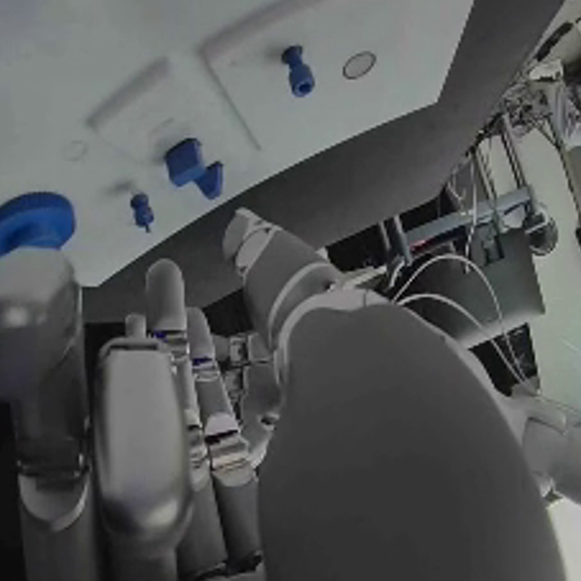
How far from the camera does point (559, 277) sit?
2612mm

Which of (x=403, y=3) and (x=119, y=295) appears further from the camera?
(x=119, y=295)

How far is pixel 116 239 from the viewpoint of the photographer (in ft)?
0.953

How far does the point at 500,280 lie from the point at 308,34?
152.5 centimetres

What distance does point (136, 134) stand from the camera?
181 mm

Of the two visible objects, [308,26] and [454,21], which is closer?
[308,26]

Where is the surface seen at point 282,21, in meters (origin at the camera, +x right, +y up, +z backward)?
(-0.004, 0.106, -0.154)

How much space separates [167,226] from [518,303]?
1517mm

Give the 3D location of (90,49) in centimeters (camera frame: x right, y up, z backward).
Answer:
(-8.3, 8.6, -12.3)

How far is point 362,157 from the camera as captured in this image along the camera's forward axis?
0.370m

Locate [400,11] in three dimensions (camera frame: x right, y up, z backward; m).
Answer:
(0.061, 0.128, -0.171)

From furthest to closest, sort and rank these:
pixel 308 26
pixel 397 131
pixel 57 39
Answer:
pixel 397 131 → pixel 308 26 → pixel 57 39

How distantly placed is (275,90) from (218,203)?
13.9 cm

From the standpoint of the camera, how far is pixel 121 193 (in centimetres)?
23.5

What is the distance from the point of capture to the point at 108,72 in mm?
140

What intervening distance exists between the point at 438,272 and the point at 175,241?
1388 millimetres

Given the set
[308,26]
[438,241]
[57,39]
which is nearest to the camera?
[57,39]

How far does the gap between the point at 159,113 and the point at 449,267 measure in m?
1.525

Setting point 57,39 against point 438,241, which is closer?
point 57,39

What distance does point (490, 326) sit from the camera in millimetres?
1363

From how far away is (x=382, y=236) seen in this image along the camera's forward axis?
148.3 cm

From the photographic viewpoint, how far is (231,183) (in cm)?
29.5

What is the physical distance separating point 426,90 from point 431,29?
78 millimetres
